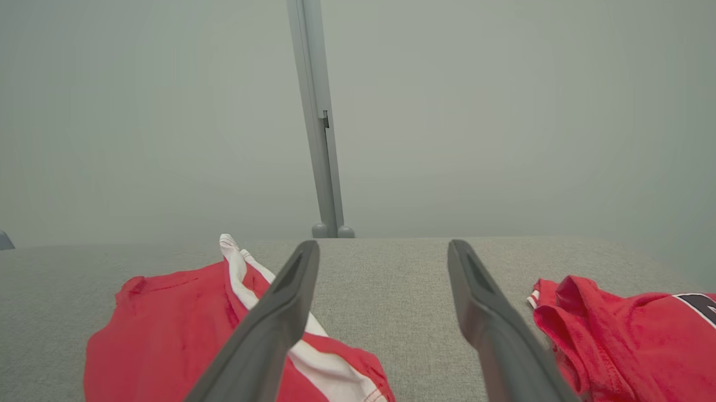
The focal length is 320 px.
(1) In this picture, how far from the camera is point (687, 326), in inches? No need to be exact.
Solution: Seen from the camera, point (687, 326) lies at a depth of 8 in.
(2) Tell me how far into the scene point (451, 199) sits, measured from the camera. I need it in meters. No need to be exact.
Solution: Along the camera's viewing axis, point (451, 199) is 0.70 m out.
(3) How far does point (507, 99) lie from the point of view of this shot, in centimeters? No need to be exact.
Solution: In this image, the depth of point (507, 99) is roughly 60 cm.
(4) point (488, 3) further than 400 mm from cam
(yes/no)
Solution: yes
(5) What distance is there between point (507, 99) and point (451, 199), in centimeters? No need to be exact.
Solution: Measured in 3D, the distance from point (507, 99) to point (451, 199) is 23 cm.
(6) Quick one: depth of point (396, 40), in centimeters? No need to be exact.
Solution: From the viewpoint of this photo, point (396, 40) is 60 cm away.
